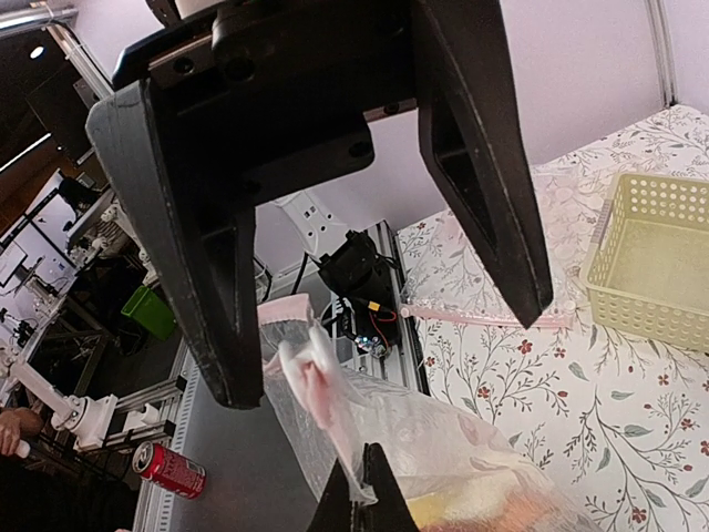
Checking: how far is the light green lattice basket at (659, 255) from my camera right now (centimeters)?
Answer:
39.0 cm.
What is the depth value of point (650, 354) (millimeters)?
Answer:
327 mm.
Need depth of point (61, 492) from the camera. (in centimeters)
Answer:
65.2 cm.
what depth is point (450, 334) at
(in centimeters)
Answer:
50.5 cm.
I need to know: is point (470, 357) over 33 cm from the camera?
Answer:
Yes.
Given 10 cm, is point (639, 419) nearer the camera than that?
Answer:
No.
